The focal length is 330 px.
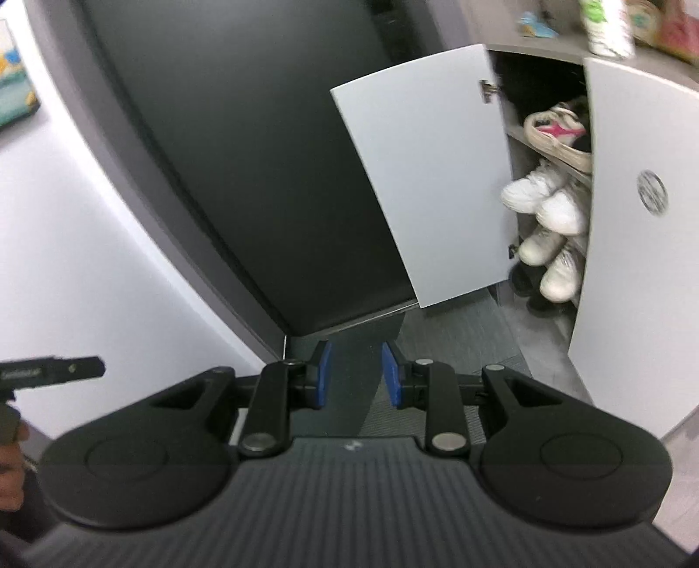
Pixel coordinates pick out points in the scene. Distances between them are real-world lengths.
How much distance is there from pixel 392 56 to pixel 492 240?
2.059 feet

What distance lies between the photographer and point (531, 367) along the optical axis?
0.949 metres

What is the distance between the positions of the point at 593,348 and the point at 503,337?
454mm

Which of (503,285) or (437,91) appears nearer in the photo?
(437,91)

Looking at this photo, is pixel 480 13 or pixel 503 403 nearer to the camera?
pixel 503 403

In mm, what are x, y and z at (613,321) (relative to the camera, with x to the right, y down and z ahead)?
(519, 87, 506)

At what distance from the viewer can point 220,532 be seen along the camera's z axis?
0.034 meters

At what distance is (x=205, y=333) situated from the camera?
1.059m

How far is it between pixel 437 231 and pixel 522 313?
0.511 meters

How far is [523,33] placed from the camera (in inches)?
20.41

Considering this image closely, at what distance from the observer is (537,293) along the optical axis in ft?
2.918

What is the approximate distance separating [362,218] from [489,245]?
42.4 cm

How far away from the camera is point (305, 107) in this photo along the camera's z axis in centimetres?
84.9

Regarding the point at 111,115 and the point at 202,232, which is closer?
the point at 111,115

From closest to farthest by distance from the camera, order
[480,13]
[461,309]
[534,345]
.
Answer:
[480,13] → [534,345] → [461,309]

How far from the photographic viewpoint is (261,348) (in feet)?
3.899

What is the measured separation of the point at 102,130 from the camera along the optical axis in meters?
0.640

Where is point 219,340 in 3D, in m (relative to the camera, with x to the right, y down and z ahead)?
(-0.510, 0.231, 1.124)

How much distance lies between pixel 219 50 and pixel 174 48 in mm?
152

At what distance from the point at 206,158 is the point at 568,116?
3.240 feet

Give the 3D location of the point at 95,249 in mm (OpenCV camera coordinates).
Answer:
(-727, -82, 688)

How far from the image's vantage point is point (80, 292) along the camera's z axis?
23.86 inches

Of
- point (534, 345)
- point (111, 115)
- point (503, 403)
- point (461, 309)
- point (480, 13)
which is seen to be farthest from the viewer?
point (461, 309)
